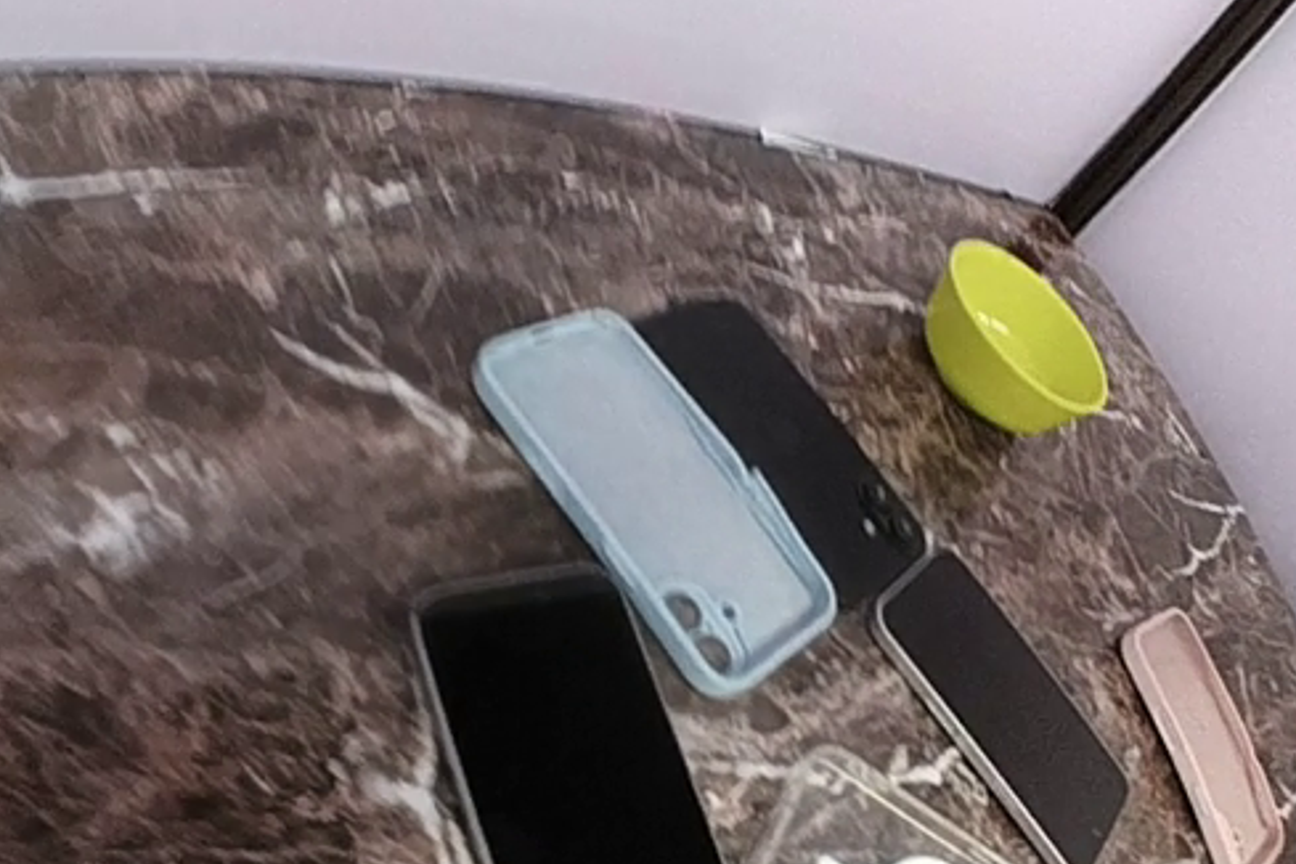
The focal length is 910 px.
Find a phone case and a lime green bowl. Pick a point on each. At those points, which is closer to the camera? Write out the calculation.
Phone case: at (706, 555), depth ≈ 32.2 cm
Lime green bowl: at (1013, 375), depth ≈ 39.6 cm
Comparison: 32.2 < 39.6
Closer to the camera: phone case
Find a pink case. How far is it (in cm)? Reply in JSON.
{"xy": [1167, 658], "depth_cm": 41.0}
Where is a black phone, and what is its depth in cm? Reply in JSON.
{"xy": [600, 860], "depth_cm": 24.6}
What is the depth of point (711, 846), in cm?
26.0
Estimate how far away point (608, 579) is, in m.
0.297
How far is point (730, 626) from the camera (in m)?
0.310
